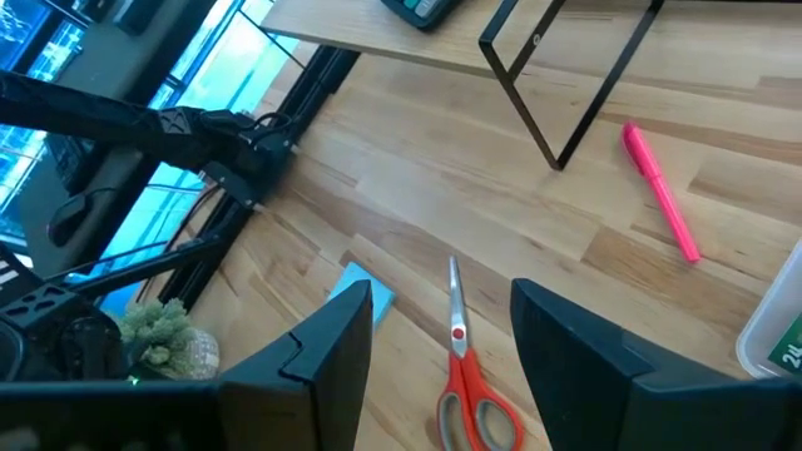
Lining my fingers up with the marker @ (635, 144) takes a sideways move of 19 cm right.
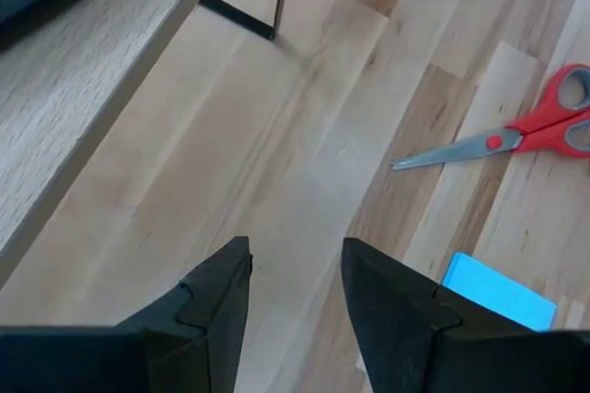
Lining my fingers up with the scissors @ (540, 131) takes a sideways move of 20 cm right.
